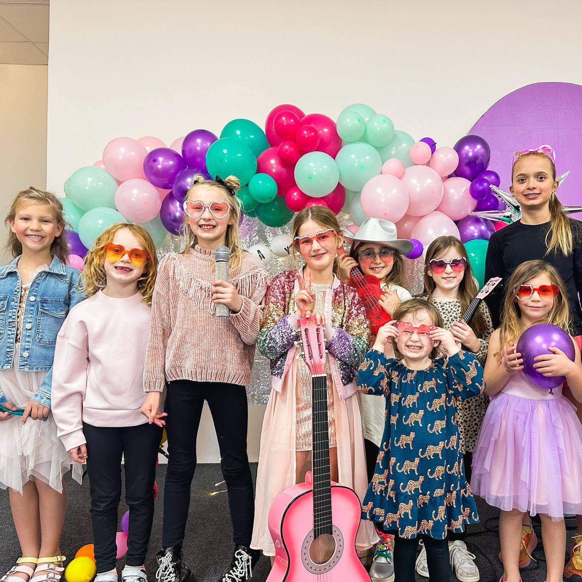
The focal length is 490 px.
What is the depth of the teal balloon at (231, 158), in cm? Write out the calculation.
Opposite edges: (205, 162), (256, 162)
Physical size ~ 29.9 cm
Apparent size = 256 - 205 = 51 px
Depth = focal length * physical size / apparent size = 490 * 29.9 / 51 = 287.3 cm
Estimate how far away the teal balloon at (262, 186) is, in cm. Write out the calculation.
Opposite edges: (262, 172), (262, 203)
Physical size ~ 18.0 cm
Apparent size = 203 - 172 = 31 px
Depth = focal length * physical size / apparent size = 490 * 18.0 / 31 = 284.5 cm
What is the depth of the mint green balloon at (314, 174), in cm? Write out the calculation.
Opposite edges: (316, 151), (316, 197)
Physical size ~ 27.0 cm
Apparent size = 197 - 151 = 46 px
Depth = focal length * physical size / apparent size = 490 * 27.0 / 46 = 287.6 cm
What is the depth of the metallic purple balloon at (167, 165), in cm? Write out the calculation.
Opposite edges: (175, 151), (152, 184)
Physical size ~ 25.0 cm
Apparent size = sqrt((175 - 152)**2 + (184 - 151)**2) = 40 px
Depth = focal length * physical size / apparent size = 490 * 25.0 / 40 = 306.2 cm
